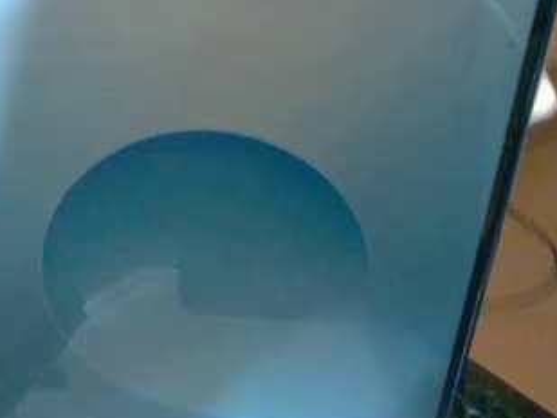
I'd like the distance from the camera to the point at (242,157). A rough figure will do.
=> 0.07 meters
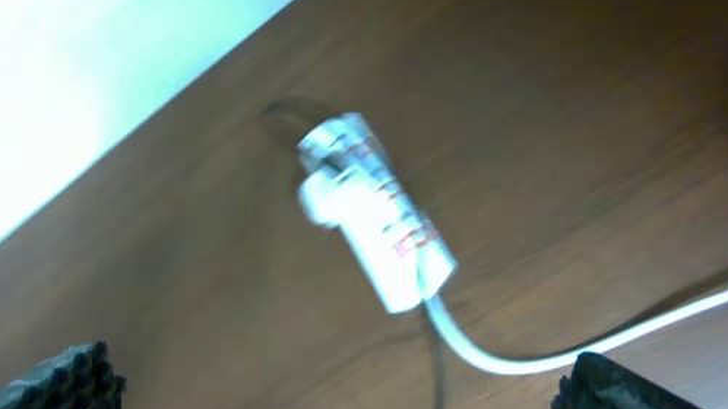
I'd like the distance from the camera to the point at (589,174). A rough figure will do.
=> 0.43 meters
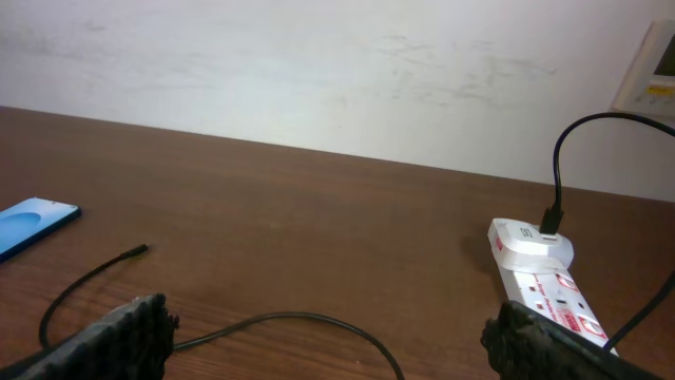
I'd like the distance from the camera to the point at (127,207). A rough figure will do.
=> 0.43 meters
